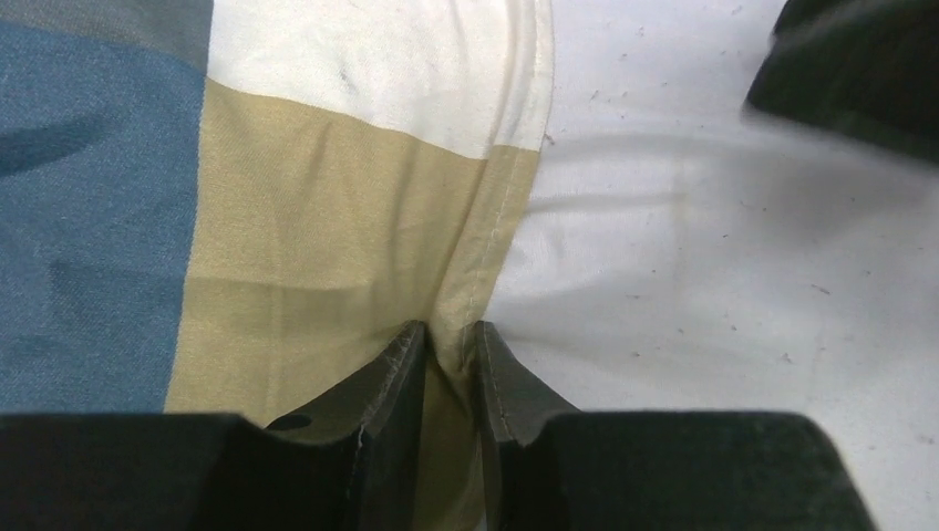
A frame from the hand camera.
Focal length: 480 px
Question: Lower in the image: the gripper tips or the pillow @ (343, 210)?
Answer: The gripper tips are lower in the image.

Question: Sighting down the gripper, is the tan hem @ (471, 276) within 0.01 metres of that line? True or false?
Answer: False

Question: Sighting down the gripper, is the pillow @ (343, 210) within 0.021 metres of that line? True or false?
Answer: False

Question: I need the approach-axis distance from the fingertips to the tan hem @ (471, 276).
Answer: 6 millimetres more.

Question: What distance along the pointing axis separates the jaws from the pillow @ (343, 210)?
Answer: 21 millimetres along the approach axis.

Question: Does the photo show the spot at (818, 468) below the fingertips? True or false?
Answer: True.

